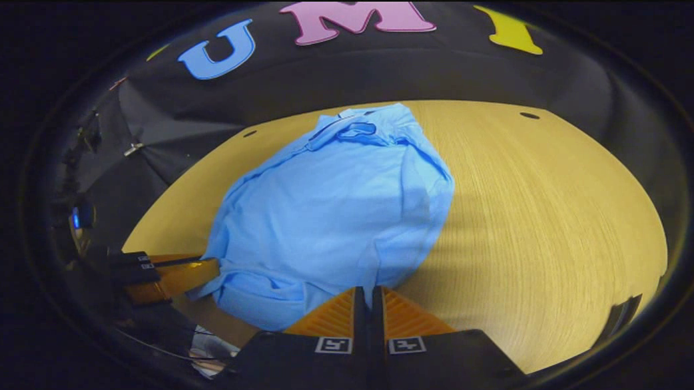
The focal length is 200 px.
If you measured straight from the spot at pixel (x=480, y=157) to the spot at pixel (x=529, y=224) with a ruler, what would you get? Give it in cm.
15.5 centimetres.
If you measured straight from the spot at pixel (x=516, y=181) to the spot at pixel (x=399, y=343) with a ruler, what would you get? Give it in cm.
27.6 centimetres.
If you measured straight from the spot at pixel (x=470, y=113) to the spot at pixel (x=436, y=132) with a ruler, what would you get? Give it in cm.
19.9 centimetres.
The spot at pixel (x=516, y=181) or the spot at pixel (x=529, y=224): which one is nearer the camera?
The spot at pixel (x=529, y=224).
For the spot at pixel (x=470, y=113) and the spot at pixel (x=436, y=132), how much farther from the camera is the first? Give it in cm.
6.3 centimetres.
